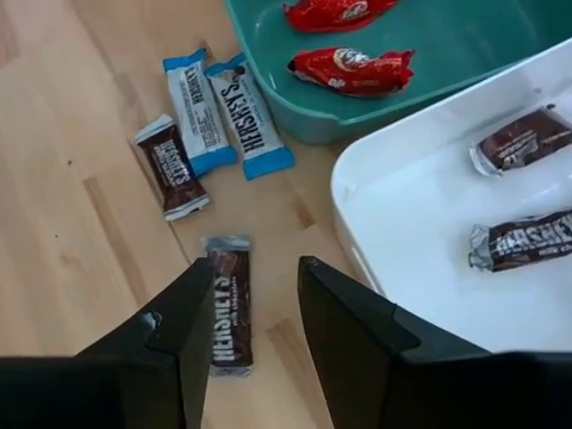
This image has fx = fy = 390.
**Question:** To get the white plastic bin at pixel <412, 196> to the red candy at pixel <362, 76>, which way does it have to go in the frame: down or up?
**Answer:** up

**Question:** Direction check: does moving the red candy to the dark brown candy bar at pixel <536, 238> mean going left or right in the image?
**Answer:** right

**Question:** If the goal is alignment with the white plastic bin at pixel <412, 196>, is the correct sideways move for the gripper right or left?
**Answer:** right

**Question:** Say whether the dark brown candy bar appears up or down from the red candy in the image.
**Answer:** down

